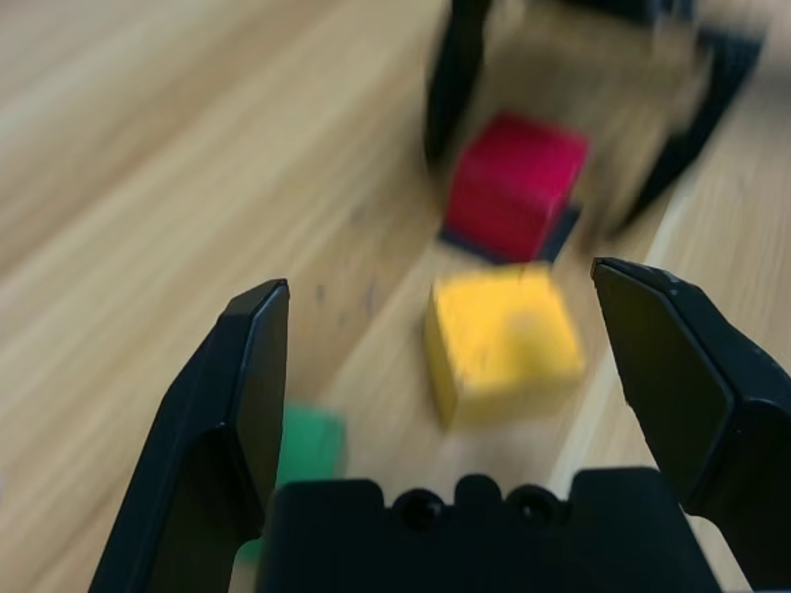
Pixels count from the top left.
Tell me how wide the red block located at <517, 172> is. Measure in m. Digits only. 0.043
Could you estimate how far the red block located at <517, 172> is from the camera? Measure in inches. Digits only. 8.2
